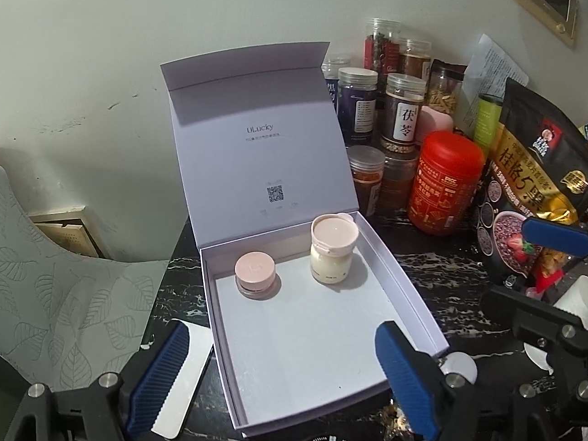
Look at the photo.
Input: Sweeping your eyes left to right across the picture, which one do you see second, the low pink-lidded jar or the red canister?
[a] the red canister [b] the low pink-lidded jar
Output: [a]
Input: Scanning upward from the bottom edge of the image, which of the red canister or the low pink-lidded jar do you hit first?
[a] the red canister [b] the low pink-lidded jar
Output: [b]
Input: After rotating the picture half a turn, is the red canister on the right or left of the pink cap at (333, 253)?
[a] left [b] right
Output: [a]
